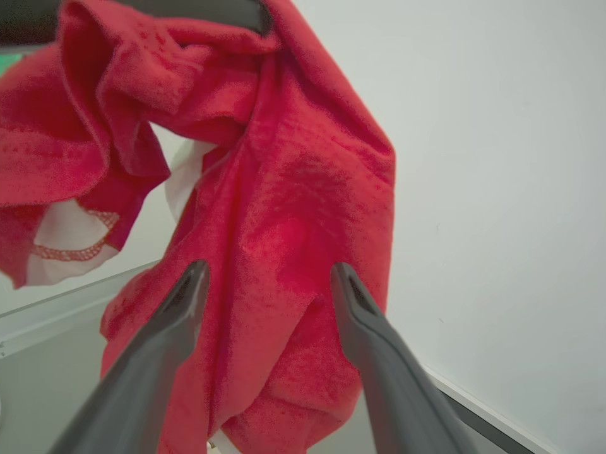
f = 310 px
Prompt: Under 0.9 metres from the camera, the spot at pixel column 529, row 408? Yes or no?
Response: Yes.

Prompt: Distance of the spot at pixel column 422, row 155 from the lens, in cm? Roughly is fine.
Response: Around 47 centimetres.

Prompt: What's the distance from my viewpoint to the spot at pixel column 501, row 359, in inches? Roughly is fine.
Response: Around 17 inches.

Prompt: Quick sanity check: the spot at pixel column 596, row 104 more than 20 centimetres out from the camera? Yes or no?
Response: Yes.

